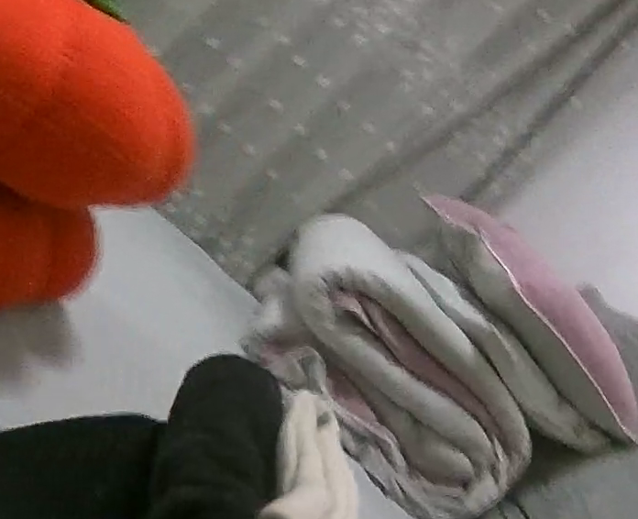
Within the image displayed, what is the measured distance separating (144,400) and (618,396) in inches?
33.78

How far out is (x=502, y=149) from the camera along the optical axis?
2497 millimetres

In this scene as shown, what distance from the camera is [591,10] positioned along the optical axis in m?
2.423

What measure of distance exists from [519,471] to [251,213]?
1.506 m

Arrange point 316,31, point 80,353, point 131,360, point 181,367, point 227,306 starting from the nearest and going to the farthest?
point 80,353, point 131,360, point 181,367, point 227,306, point 316,31

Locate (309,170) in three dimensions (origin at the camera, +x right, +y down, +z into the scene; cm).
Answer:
(-2.9, -31.0, 239.0)

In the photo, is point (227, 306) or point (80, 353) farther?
point (227, 306)

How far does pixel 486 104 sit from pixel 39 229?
7.243 feet

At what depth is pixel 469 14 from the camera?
2359 mm

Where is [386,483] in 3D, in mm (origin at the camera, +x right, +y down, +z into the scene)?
(108, 339, 1020)

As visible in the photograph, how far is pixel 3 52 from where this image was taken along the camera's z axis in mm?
333

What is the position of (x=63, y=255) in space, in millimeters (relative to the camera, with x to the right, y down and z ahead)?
(-197, -7, 515)

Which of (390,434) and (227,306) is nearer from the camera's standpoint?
(390,434)

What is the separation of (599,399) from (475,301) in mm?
279

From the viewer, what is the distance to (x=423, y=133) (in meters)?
2.416

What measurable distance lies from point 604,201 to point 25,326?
1.942 m

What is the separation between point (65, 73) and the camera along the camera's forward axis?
0.370m

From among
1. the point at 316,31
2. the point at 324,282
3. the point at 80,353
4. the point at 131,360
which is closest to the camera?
the point at 80,353

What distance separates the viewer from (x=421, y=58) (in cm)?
236.7

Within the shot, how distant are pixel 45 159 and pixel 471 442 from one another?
0.855m

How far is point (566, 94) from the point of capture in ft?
8.156

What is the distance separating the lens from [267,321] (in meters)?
1.105

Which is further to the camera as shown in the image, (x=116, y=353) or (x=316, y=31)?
(x=316, y=31)
